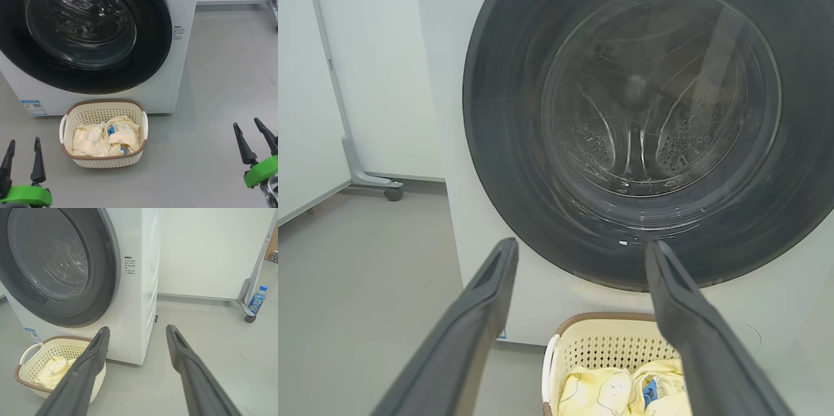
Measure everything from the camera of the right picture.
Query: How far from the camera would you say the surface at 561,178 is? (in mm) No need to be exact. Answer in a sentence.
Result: It's about 469 millimeters away.
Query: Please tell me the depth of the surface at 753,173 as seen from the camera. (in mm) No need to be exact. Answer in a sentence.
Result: The depth is 415 millimeters.
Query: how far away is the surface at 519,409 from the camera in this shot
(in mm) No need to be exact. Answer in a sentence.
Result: I'd say 552 millimeters.
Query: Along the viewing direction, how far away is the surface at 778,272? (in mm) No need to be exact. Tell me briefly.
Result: 474 millimeters from the camera.
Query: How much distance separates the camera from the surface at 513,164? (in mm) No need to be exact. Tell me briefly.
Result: Roughly 440 millimeters.
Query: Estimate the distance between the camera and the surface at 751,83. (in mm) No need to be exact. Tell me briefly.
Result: Close to 381 millimeters.
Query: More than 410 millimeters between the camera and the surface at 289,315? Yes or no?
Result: yes
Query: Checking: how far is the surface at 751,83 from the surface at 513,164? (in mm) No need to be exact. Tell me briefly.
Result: Around 312 millimeters, point to point.
